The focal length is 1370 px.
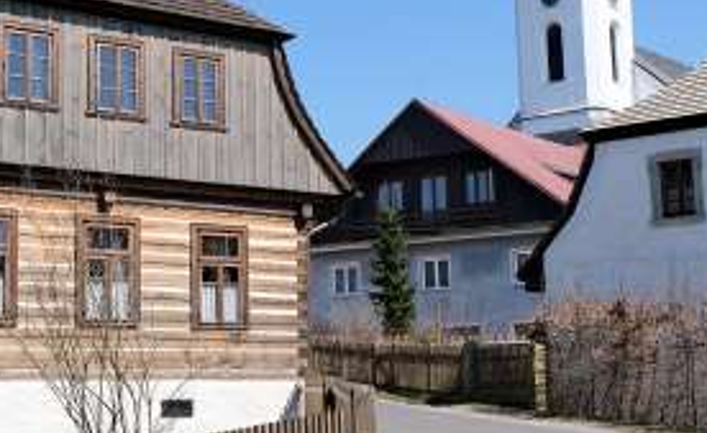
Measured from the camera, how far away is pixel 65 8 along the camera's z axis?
21654 millimetres

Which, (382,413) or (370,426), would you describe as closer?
(370,426)

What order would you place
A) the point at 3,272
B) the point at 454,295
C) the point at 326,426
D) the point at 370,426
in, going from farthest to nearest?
1. the point at 454,295
2. the point at 3,272
3. the point at 370,426
4. the point at 326,426

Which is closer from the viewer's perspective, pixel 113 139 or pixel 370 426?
pixel 370 426

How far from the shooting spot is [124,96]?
2216cm

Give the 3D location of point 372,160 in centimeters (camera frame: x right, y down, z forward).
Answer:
(74, -218, 5290)

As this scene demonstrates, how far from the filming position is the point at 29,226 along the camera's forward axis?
20.8m

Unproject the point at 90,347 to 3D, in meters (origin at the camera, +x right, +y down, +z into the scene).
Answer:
(-3.87, 1.92, 20.18)

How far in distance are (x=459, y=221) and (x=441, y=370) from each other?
13974 millimetres

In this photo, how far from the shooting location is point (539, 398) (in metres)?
30.9

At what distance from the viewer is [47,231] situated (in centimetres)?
2091

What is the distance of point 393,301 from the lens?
1862 inches

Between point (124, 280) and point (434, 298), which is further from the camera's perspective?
point (434, 298)

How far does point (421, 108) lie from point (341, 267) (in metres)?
6.79

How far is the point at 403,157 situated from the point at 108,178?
31.1 metres

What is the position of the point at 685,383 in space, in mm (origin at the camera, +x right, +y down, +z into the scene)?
(6578, 3296, 27522)

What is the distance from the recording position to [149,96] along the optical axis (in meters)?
22.4

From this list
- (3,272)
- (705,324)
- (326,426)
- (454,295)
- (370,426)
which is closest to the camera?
(326,426)

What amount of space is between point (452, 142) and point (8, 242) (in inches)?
1256

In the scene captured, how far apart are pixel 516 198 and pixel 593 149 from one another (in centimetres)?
1491

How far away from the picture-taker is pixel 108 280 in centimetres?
2081

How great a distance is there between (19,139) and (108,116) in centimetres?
169

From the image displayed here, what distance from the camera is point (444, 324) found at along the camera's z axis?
161ft
